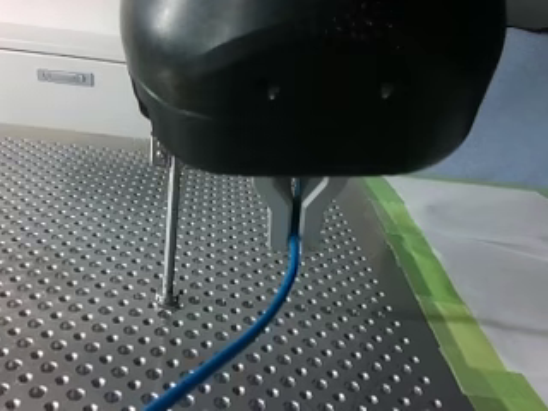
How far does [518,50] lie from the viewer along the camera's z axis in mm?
1106

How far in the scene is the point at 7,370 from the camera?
11.28 inches

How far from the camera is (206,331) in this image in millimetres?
347

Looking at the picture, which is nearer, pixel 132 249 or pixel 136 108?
pixel 132 249

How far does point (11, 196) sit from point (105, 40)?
0.853m

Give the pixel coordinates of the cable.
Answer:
[264, 319]

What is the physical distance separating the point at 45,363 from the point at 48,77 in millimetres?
961

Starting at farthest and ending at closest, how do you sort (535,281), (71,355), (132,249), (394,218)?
(394,218) > (535,281) > (132,249) > (71,355)

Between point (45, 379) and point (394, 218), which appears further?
point (394, 218)

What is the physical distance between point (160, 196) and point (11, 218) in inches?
5.83

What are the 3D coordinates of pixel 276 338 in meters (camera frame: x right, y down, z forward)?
(0.002, 0.091, 0.354)

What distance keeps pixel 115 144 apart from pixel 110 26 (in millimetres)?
763

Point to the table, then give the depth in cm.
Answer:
(12, 257), 39.8 cm

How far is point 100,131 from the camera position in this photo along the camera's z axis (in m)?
1.167

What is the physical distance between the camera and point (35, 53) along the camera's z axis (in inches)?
43.04

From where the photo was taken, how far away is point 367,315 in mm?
394

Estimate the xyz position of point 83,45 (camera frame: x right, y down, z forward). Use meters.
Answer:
(-0.417, -0.349, 1.135)

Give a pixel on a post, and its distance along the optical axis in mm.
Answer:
(170, 223), 351 mm

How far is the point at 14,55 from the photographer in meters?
1.091

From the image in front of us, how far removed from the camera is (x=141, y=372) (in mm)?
302
